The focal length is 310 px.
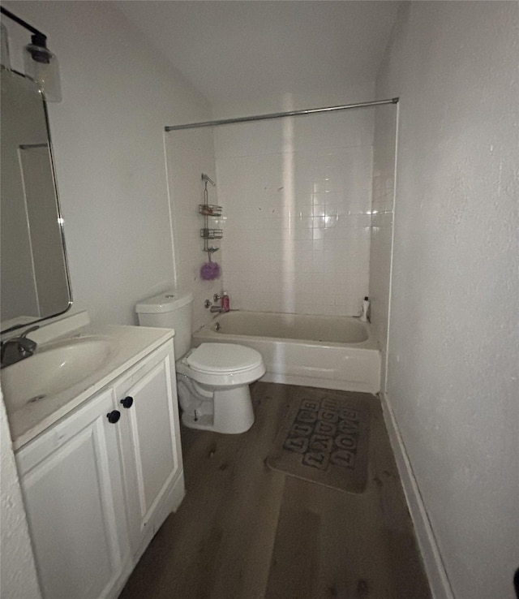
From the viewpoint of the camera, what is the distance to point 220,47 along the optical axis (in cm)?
200

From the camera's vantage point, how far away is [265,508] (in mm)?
1374

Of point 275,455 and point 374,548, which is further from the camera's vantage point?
point 275,455

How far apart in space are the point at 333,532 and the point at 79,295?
59.2 inches

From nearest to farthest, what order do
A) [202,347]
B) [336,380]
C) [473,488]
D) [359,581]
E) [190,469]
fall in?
1. [473,488]
2. [359,581]
3. [190,469]
4. [202,347]
5. [336,380]

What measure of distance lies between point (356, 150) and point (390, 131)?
0.78 meters

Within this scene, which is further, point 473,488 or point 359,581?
point 359,581

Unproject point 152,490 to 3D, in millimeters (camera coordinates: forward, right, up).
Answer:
(1174, -408, -725)

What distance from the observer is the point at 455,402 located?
0.95 metres

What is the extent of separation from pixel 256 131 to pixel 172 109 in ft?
3.02

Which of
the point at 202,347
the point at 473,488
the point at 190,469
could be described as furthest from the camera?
the point at 202,347

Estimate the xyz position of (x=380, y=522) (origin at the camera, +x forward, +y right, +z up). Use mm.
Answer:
(1295, 508, -932)

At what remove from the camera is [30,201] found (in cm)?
120

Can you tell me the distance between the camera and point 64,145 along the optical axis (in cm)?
134

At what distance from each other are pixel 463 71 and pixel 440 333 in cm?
81

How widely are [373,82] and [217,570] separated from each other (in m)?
3.31

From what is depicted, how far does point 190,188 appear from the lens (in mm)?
2521

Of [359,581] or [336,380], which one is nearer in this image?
[359,581]

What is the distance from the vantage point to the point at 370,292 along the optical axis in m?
2.78

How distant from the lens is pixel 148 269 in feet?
6.48

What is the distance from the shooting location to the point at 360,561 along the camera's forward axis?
3.76 feet

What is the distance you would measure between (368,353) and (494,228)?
160 cm

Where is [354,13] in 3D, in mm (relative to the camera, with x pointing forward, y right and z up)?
(1712, 528, 1583)
